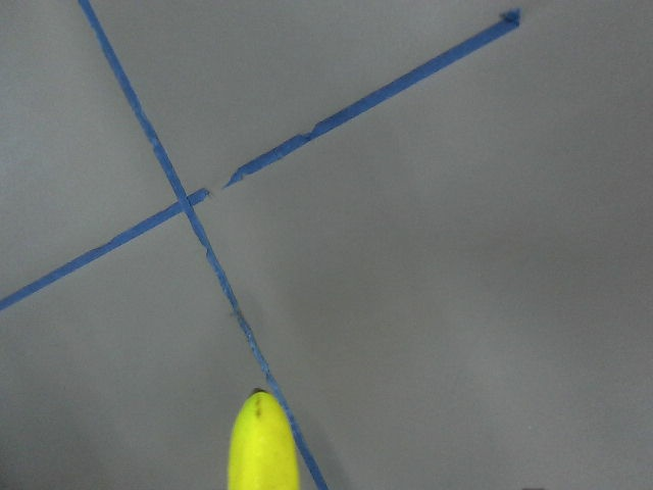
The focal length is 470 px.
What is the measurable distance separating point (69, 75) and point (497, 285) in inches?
16.64

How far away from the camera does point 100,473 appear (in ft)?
1.661

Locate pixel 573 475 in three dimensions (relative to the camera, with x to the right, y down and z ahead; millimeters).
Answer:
(201, 189, 383)

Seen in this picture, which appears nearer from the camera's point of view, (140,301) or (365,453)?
(365,453)

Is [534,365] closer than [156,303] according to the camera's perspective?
Yes

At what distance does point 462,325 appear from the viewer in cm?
38.6

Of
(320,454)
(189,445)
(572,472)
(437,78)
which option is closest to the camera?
(437,78)

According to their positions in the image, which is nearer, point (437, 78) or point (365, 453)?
point (437, 78)

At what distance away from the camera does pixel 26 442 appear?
1.726 feet

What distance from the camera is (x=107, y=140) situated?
437 millimetres

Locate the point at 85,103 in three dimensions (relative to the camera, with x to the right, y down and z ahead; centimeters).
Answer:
(-22.5, -13.0, 43.7)

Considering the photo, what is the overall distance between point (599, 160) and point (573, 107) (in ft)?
0.140

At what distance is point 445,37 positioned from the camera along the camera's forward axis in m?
0.353

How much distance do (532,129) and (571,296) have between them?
131mm

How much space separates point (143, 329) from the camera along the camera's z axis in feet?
1.516

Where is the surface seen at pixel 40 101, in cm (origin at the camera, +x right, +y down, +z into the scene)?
(-27.4, -13.5, 44.8)

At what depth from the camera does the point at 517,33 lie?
13.41 inches

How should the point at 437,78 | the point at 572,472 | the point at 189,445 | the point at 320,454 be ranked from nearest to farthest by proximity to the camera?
the point at 437,78 < the point at 572,472 < the point at 320,454 < the point at 189,445

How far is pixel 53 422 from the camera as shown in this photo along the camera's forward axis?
0.511 metres

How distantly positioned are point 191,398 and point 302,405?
0.114 meters

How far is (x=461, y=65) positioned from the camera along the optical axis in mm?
353

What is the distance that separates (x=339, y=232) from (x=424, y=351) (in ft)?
0.406

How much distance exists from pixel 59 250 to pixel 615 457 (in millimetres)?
532
